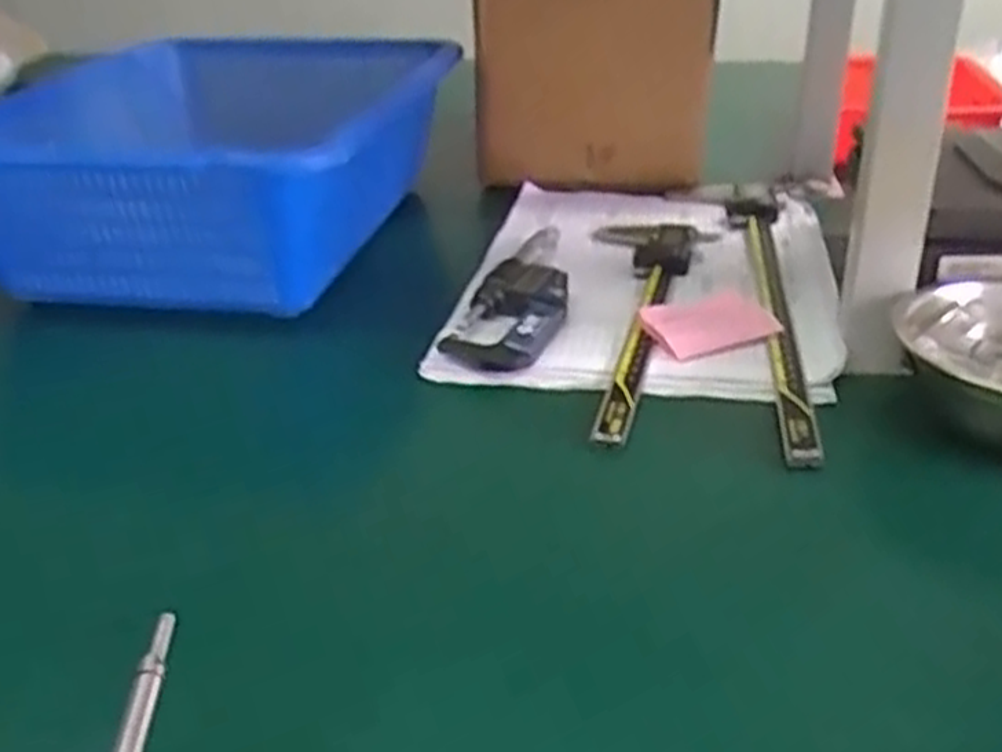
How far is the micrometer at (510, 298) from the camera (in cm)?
62.4
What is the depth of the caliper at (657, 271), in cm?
60.2
